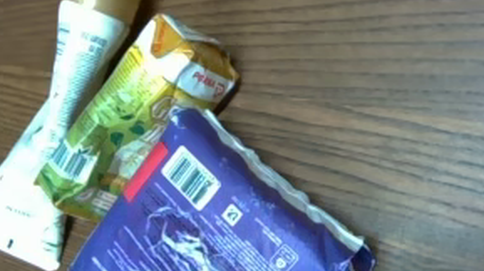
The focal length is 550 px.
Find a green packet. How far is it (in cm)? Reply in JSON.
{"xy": [175, 72], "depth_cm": 29.9}
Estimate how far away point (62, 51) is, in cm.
34.8
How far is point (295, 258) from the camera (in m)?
0.252
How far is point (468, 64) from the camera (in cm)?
27.7
